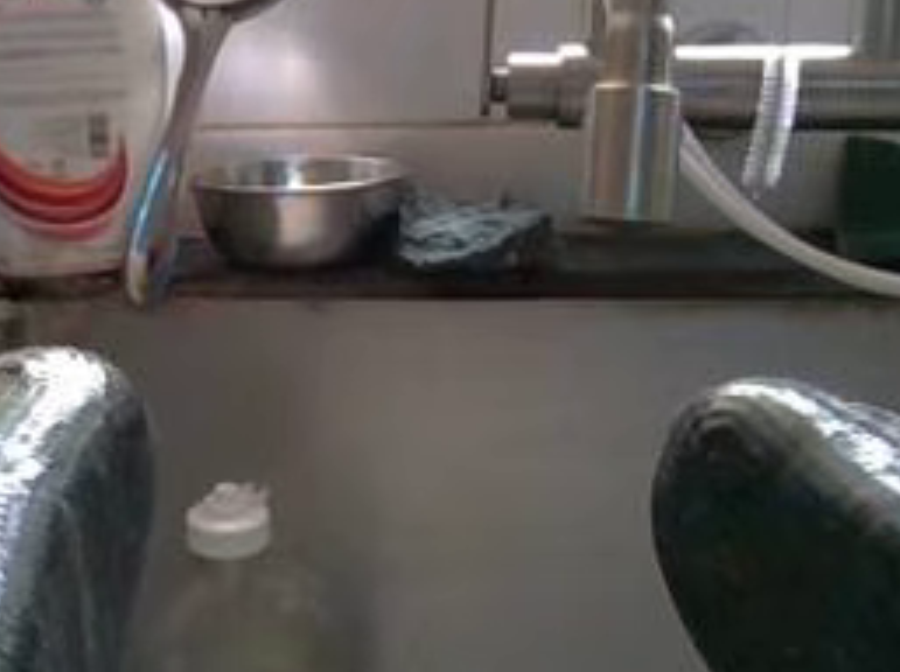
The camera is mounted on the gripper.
(1) Looking at this photo, what's the depth of the steel bowl at pixel <309, 208>? No need to be exact.
Solution: Around 545 millimetres.
(2) What would you say the width of the steel bowl at pixel <309, 208> is? No need to be exact.
Solution: Something like 77 millimetres.
